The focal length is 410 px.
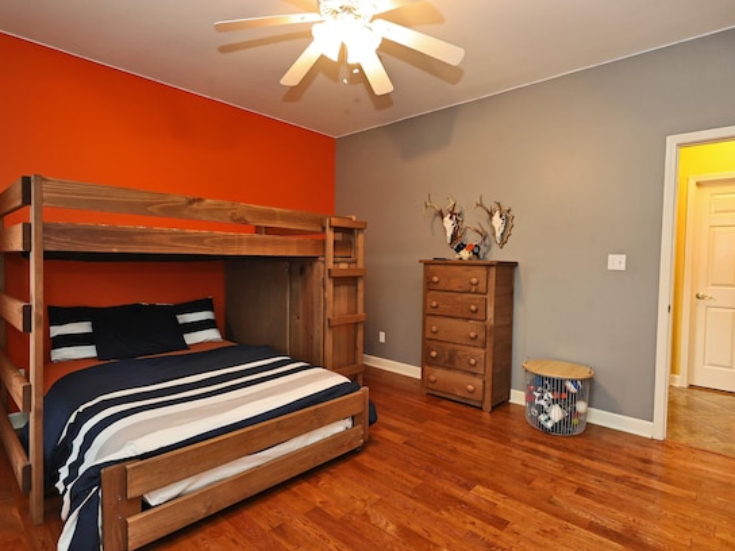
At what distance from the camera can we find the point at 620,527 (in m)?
1.80

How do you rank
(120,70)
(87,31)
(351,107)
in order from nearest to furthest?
(87,31), (120,70), (351,107)

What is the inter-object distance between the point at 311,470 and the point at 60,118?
291cm

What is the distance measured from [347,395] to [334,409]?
0.46ft

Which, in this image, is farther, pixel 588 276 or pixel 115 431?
pixel 588 276

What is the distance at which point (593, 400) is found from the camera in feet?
9.67

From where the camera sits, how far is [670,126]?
2.60m

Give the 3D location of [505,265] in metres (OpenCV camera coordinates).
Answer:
(1.09, -0.08, 3.20)

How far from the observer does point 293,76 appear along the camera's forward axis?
2363 mm

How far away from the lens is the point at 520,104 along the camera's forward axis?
3.28m

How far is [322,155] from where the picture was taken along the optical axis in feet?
15.2

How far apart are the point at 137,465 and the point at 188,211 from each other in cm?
121

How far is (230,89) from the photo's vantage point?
11.5 ft

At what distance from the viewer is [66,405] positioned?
6.97 feet

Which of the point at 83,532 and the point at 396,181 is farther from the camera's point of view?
the point at 396,181

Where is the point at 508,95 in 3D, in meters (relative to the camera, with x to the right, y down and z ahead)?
(1.16, -1.48, 3.34)

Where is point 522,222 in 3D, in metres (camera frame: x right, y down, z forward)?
(1.26, -0.43, 3.32)

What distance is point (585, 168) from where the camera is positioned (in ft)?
9.77

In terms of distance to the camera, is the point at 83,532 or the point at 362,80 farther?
the point at 362,80

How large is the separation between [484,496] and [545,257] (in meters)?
1.88

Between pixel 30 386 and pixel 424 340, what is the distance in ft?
8.35

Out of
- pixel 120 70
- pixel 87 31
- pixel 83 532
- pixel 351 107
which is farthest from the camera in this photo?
pixel 351 107

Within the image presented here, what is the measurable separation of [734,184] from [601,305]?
2039mm
